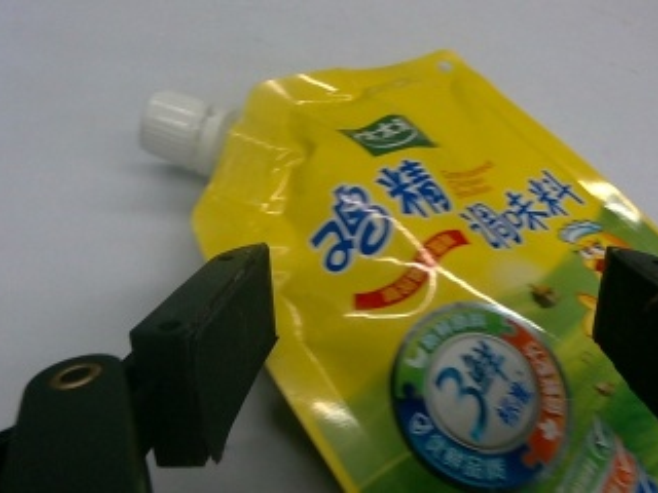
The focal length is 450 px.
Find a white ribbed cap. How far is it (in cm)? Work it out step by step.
Position in the image: (186, 124)
Edges: (144, 113), (220, 143)
Apparent size = √((220 − 144)² + (143 − 113)²) = 82 px
True size ≈ 2.2 cm
Distance = focal length × true size / apparent size = 450 × 2.2 / 82 = 12.1 cm
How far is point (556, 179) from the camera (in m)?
0.168
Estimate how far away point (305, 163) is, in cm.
13.3
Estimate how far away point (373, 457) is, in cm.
9.6
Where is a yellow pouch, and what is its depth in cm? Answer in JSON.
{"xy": [436, 220], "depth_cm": 13.0}
